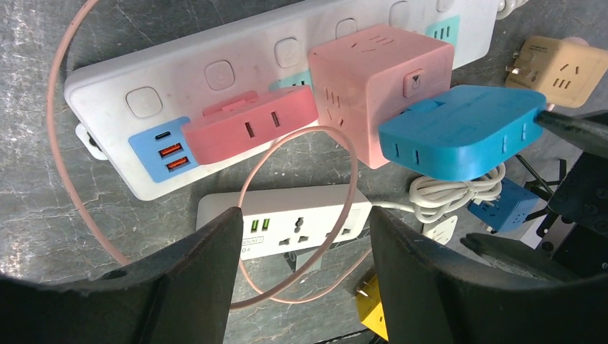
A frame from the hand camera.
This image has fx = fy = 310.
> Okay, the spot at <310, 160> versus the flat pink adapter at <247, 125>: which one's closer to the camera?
The nearer one is the flat pink adapter at <247, 125>.
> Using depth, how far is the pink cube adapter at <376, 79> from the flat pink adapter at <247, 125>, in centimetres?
About 6.6 centimetres apart.
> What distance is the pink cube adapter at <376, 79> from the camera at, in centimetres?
Its depth is about 14.9 centimetres.
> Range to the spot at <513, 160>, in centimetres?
I'd estimate 47.7 centimetres.
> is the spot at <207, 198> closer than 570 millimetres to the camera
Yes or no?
yes
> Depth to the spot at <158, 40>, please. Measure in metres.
Roughly 0.174 metres from the viewpoint.
